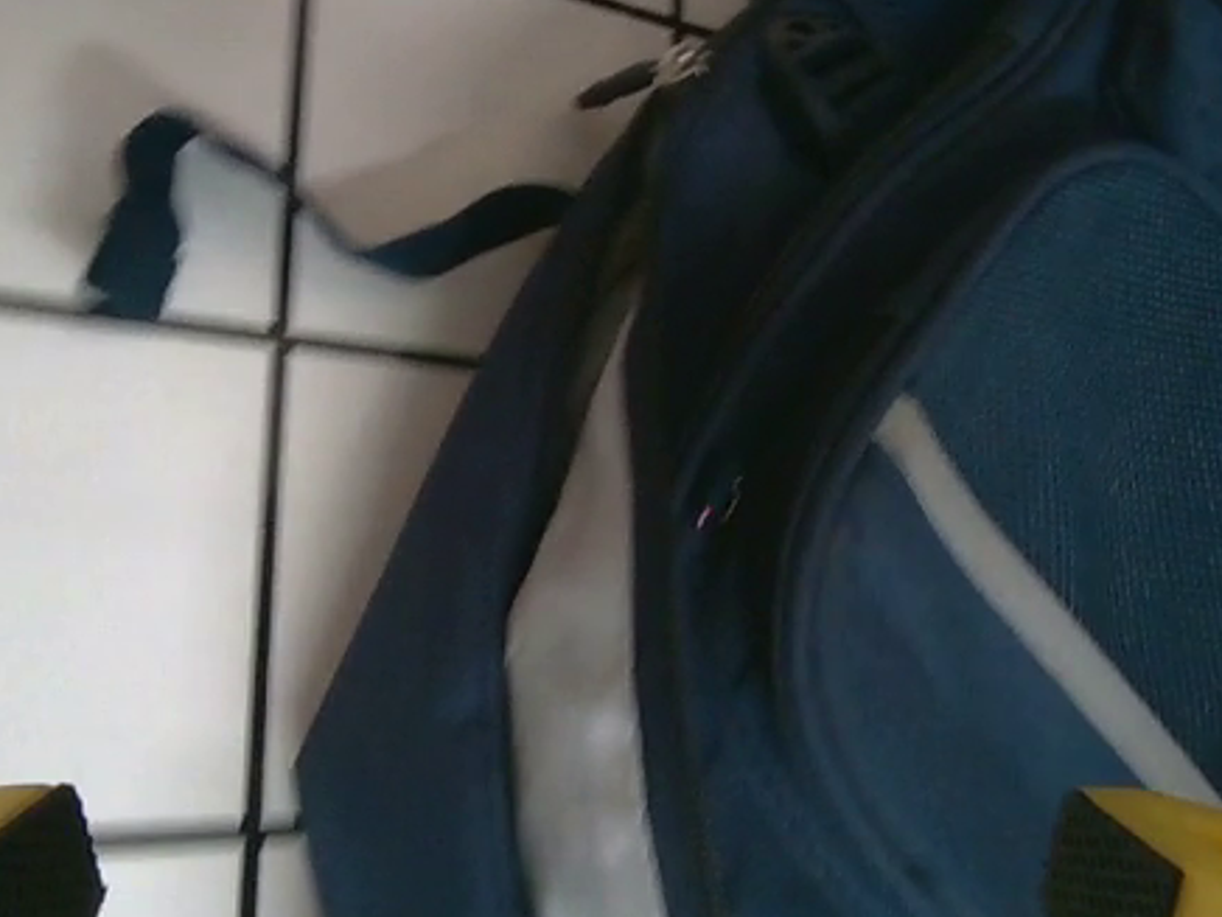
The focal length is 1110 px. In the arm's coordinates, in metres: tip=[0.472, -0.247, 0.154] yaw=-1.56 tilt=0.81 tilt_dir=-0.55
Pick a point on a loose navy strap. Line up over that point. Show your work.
Loose navy strap: at (144, 231)
Going straight down, the gripper lands at: (214, 739)
Gap right in the image ≈ -0.021 m
Gap up in the image ≈ 0.099 m
Image right, in the arm's axes = (cos(yaw), sin(yaw)) = (cos(-1.56), sin(-1.56)) = (0.011, -1.000)
Image up, in the arm's axes = (-sin(yaw), cos(yaw)) = (1.000, 0.011)
Move = gap right · image right + gap up · image up = -0.021 · (0.011, -1.000) + 0.099 · (1.000, 0.011) = (0.099, 0.022) m
Target = tip + move = (0.472, -0.247) + (0.099, 0.022) = (0.571, -0.225) m
Length of the move = √(0.099² + 0.022²) = 0.101 m
Lined up already (within 0.02 m)? 0.101 ≥ 0.02, so no
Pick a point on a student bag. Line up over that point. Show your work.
Student bag: at (1007, 489)
Going straight down, the gripper lands at: (214, 739)
Gap right in the image ≈ 0.116 m
Gap up in the image ≈ 0.046 m
Image right, in the arm's axes = (cos(yaw), sin(yaw)) = (cos(-1.56), sin(-1.56)) = (0.011, -1.000)
Image up, in the arm's axes = (-sin(yaw), cos(yaw)) = (1.000, 0.011)
Move = gap right · image right + gap up · image up = 0.116 · (0.011, -1.000) + 0.046 · (1.000, 0.011) = (0.047, -0.115) m
Target = tip + move = (0.472, -0.247) + (0.047, -0.115) = (0.519, -0.362) m
Length of the move = √(0.047² + (-0.115)²) = 0.124 m
Lined up already (within 0.02 m)? 0.124 ≥ 0.02, so no
